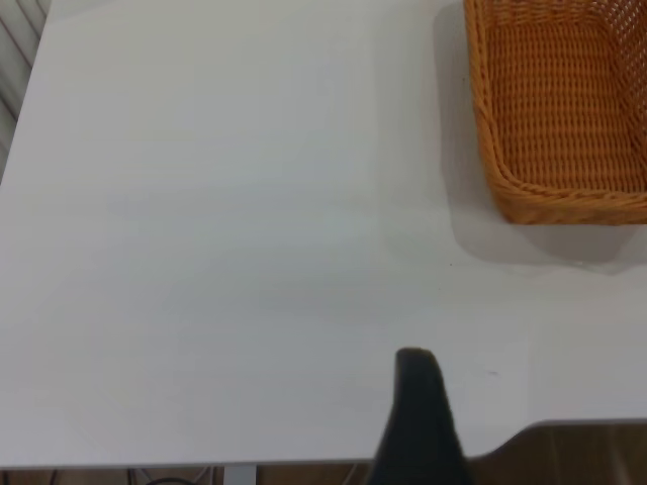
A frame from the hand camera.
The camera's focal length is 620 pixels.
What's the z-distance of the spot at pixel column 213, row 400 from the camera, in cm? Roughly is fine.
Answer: 47
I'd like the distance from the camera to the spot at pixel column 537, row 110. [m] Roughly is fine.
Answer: 0.57
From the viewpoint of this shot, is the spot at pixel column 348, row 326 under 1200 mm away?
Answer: yep
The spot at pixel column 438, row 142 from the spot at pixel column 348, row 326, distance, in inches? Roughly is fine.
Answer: 8
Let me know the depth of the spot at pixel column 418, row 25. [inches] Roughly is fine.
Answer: 25
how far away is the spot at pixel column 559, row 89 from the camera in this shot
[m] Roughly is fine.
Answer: 0.58
